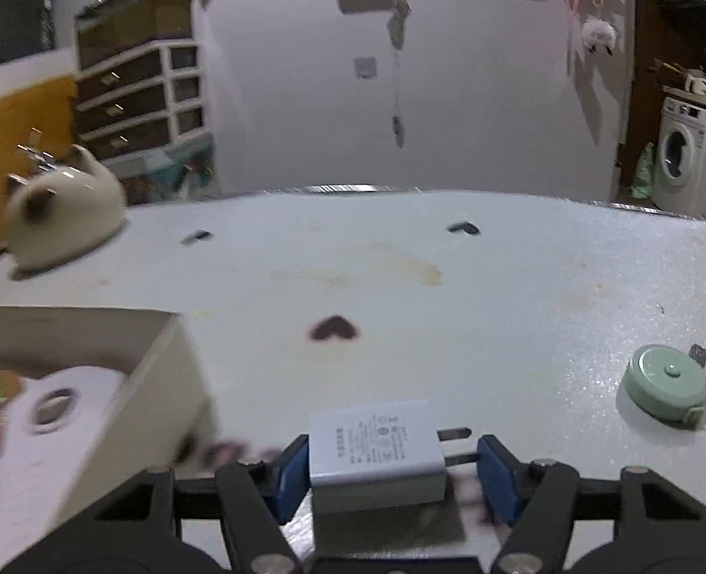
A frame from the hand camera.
sensor-to-pixel x=189, y=439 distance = 186 mm
pixel x=656, y=112–pixel x=189, y=439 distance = 3372 mm
pixel x=139, y=154 z distance from camera = 936 mm
lens-to-pixel x=567, y=140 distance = 950 mm
line length pixel x=660, y=47 to pixel x=139, y=154 = 3265 mm
deeper object, pixel x=182, y=505 vs pixel x=660, y=47 = Pixel x=660, y=47
